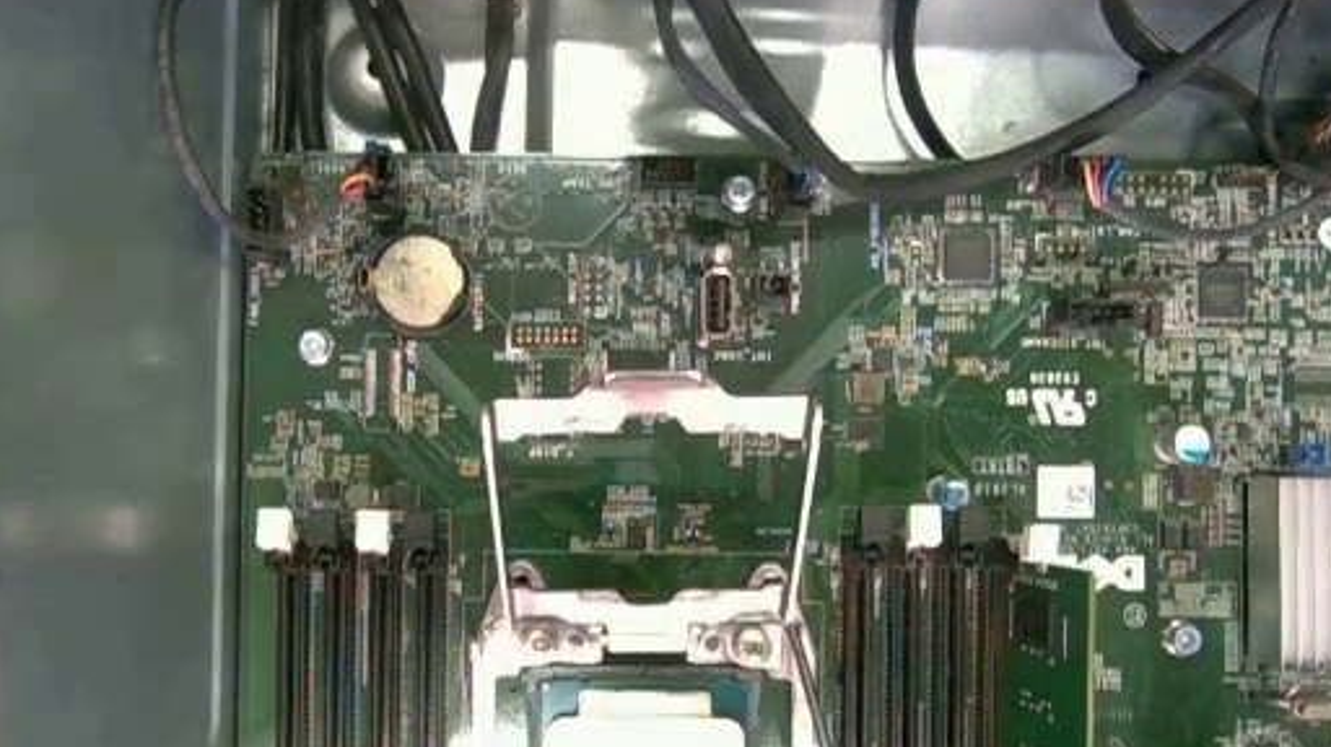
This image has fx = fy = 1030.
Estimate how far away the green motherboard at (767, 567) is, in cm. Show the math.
True size ≈ 22.7 cm
Edges: (243, 566), (1255, 569)
Apparent size = √((1255 − 243)² + (569 − 566)²) = 1012 px
Depth = focal length × true size ÷ apparent size = 1030 × 22.7 ÷ 1012 = 23.1 cm
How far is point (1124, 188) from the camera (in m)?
0.23
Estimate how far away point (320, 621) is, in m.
0.23
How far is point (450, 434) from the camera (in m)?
0.23
